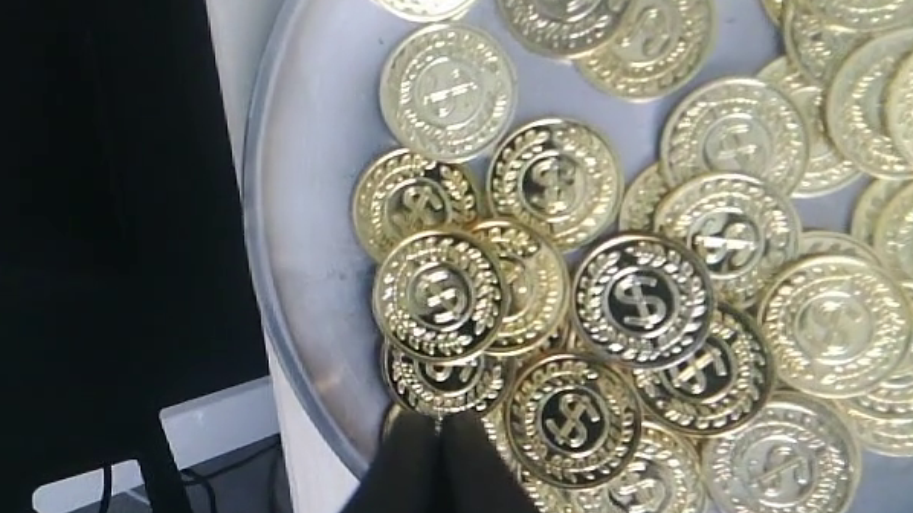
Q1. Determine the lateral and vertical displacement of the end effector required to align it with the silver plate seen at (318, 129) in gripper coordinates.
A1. 2.9 cm left, 3.8 cm up

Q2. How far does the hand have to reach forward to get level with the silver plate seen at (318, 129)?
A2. 8.6 cm

